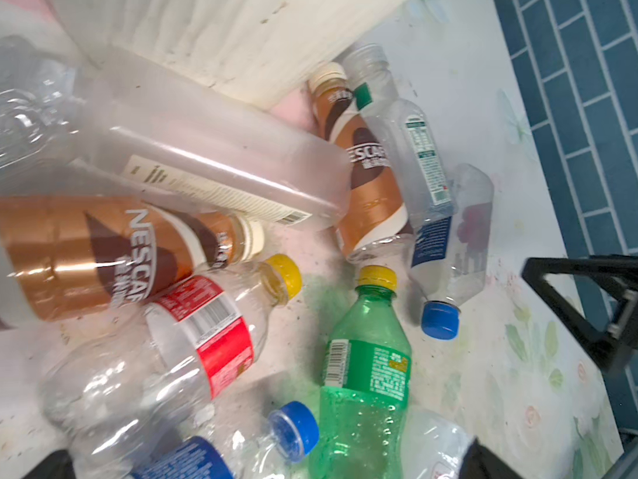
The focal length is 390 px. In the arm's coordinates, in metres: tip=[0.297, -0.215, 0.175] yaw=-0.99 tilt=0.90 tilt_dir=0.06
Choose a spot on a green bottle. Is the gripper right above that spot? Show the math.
Green bottle: pixel (363, 396)
Spot straight below the gripper: (133, 415)
Gap right in the picture: about 0.150 m
Gap up in the picture: about 0.001 m
Picture right, in the arm's axes = (cos(yaw), sin(yaw)) = (cos(-0.99), sin(-0.99)) = (0.549, -0.836)
Picture up, in the arm's axes = (-sin(yaw), cos(yaw)) = (0.836, 0.549)
Move = gap right * picture right + gap up * picture up = 0.150 * (0.549, -0.836) + 0.001 * (0.836, 0.549) = (0.083, -0.125) m
New position = tip + move = (0.297, -0.215) + (0.083, -0.125) = (0.380, -0.340) m
Length of the move = sqrt(0.083^2 + (-0.125)^2) = 0.150 m
Lined up (within 0.02 m)? 0.150 >= 0.02, so no
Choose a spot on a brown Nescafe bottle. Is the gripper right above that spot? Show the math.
Brown Nescafe bottle: pixel (72, 254)
Spot straight below the gripper: (133, 415)
Gap right in the picture: about -0.036 m
Gap up in the picture: about 0.065 m
Picture right, in the arm's axes = (cos(yaw), sin(yaw)) = (cos(-0.99), sin(-0.99)) = (0.549, -0.836)
Picture up, in the arm's axes = (-sin(yaw), cos(yaw)) = (0.836, 0.549)
Move = gap right * picture right + gap up * picture up = -0.036 * (0.549, -0.836) + 0.065 * (0.836, 0.549) = (0.035, 0.066) m
New position = tip + move = (0.297, -0.215) + (0.035, 0.066) = (0.332, -0.149) m
Length of the move = sqrt(0.035^2 + 0.066^2) = 0.075 m
Lined up (within 0.02 m)? 0.075 >= 0.02, so no
